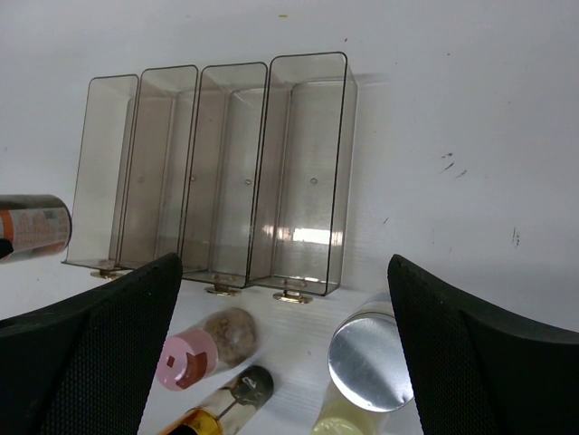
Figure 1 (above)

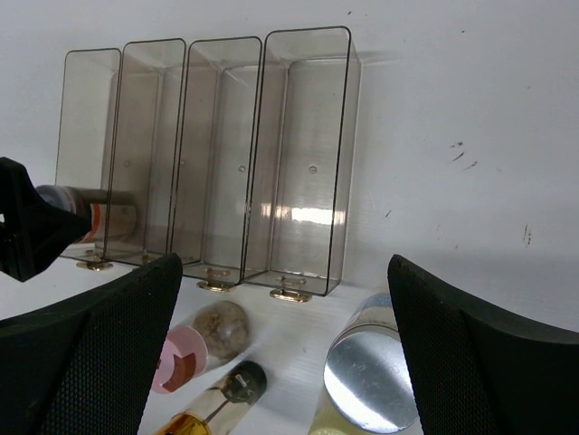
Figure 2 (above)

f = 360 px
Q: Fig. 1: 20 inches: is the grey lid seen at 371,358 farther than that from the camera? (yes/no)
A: No
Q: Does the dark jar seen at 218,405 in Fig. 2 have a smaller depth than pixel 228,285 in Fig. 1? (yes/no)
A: Yes
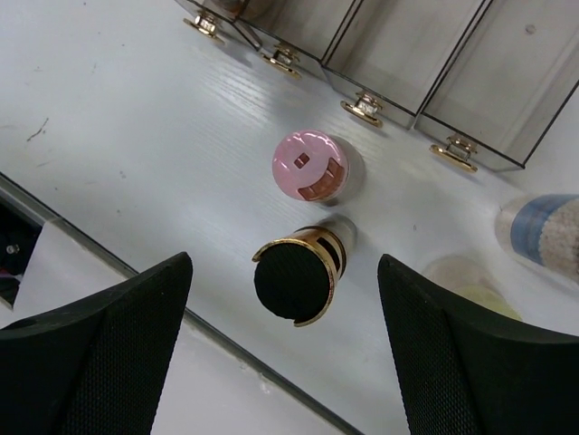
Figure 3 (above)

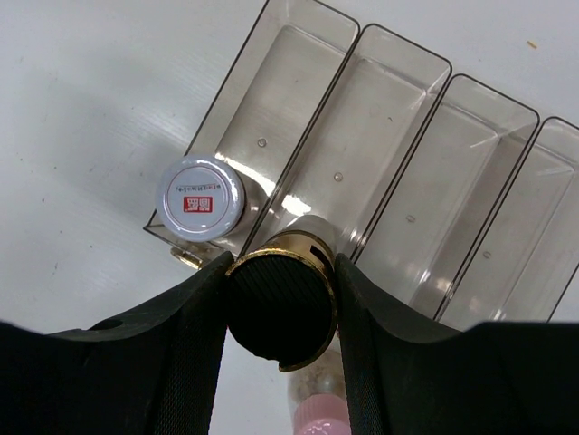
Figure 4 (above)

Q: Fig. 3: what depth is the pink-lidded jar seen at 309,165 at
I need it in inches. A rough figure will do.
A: Approx. 9 inches
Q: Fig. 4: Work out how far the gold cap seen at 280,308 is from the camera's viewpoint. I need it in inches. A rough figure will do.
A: Approx. 5 inches
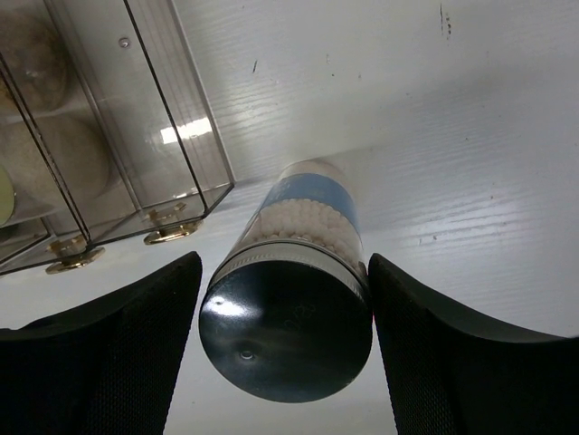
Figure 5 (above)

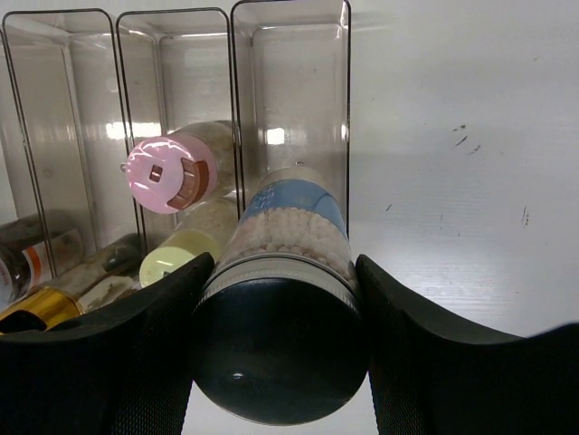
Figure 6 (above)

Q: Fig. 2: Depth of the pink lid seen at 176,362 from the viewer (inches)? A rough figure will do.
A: Approx. 11 inches
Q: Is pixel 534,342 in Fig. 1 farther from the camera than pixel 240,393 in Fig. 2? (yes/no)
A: No
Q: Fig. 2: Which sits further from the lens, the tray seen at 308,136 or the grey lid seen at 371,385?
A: The tray
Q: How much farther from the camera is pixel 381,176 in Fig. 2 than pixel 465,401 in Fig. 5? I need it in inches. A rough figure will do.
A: 11 inches
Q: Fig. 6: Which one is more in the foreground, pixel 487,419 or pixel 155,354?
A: Pixel 487,419
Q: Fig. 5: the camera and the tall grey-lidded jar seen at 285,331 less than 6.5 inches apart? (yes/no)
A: Yes
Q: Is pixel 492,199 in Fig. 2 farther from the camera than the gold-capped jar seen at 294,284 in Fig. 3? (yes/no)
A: Yes
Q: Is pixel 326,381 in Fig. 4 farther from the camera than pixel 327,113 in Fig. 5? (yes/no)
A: Yes
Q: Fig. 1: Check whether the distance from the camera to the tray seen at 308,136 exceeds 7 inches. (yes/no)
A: Yes
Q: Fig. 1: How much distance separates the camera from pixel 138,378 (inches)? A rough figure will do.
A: Approx. 4 inches
